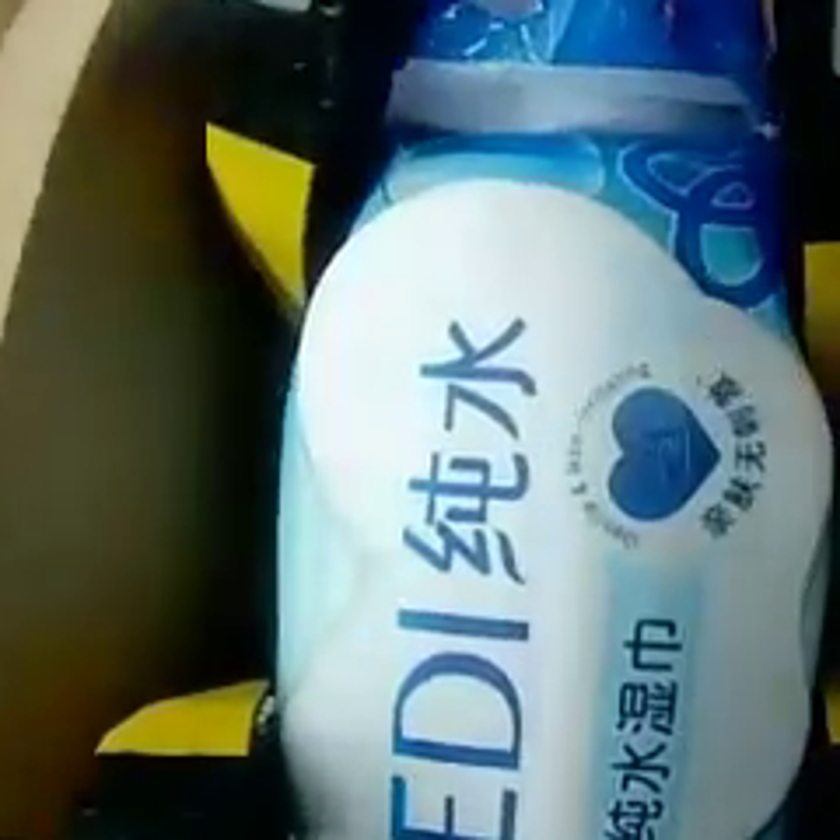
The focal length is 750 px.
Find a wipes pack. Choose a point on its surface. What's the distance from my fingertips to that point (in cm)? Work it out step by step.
Where the fingertips would meet: pixel (505, 652), depth ≈ 12.4 cm
Wipes pack: pixel (551, 516), depth ≈ 9.0 cm
Forward = object depth − fingertip depth = 9.0 − 12.4 = -3.4 cm
Right of the fingertips ≈ 0.6 cm
Down from the fingertips ≈ -3.2 cm
Total distance = √(forward² + right² + down²) = √((-3.4)² + 0.6² + (-3.2)²) = 4.7 cm
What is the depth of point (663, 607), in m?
0.086
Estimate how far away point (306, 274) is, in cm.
12.1
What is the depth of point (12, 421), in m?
0.078
